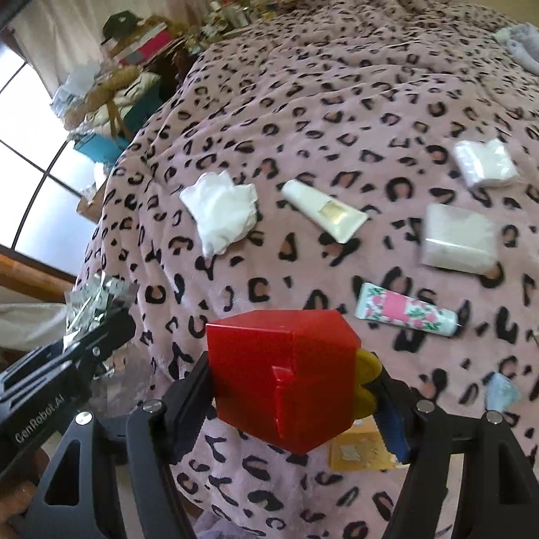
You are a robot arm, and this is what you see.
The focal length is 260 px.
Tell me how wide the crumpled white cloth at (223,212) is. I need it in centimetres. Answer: 8cm
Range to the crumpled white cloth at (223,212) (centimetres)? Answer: 28cm
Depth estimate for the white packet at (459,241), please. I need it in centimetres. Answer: 20cm
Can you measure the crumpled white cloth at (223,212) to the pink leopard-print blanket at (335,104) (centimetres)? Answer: 27cm
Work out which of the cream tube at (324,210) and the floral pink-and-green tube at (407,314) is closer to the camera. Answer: The floral pink-and-green tube
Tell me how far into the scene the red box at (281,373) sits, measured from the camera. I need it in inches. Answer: 3in
